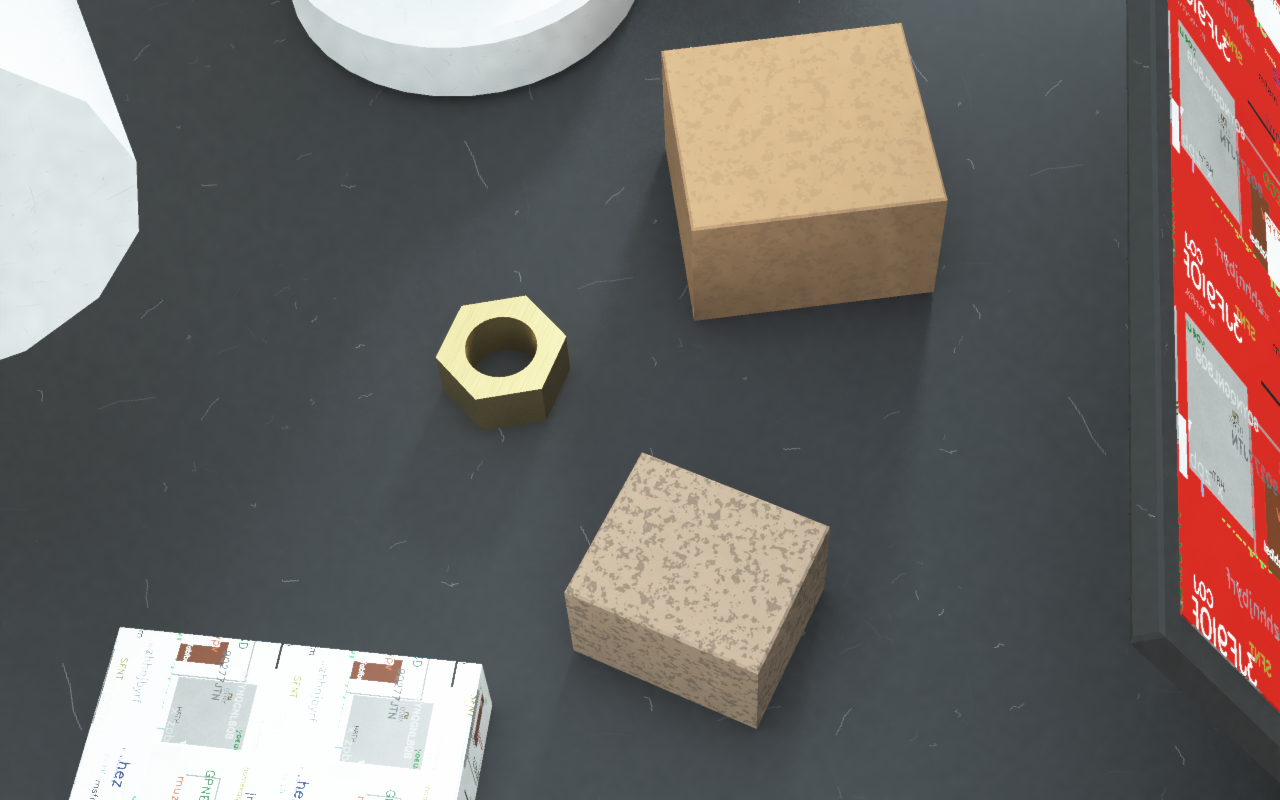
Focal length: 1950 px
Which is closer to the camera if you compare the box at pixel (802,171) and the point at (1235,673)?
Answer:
the point at (1235,673)
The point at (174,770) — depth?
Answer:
~56.9 cm
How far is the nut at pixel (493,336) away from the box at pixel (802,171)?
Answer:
~12.0 cm
